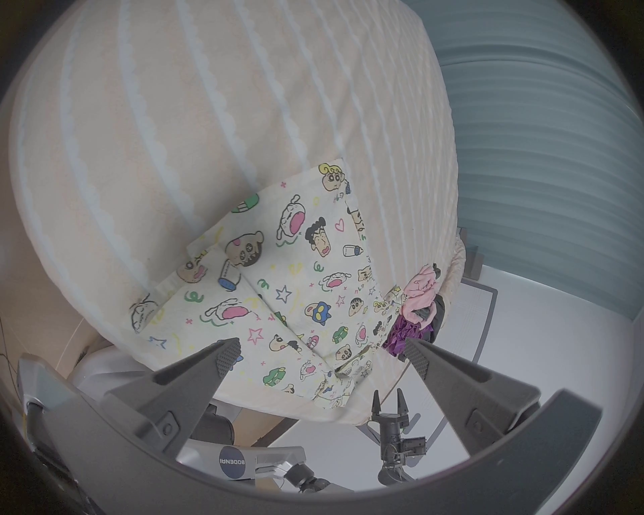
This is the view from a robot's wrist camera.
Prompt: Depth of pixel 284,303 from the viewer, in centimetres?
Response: 25.1 cm.

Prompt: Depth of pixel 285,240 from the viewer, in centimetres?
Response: 22.4 cm.

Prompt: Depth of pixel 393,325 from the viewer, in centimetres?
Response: 60.1 cm.

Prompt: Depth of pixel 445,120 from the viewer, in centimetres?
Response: 58.4 cm.

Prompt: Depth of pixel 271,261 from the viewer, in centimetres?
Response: 21.8 cm.

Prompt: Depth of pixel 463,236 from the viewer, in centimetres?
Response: 136.9 cm.

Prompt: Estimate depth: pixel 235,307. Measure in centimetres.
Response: 18.5 cm.

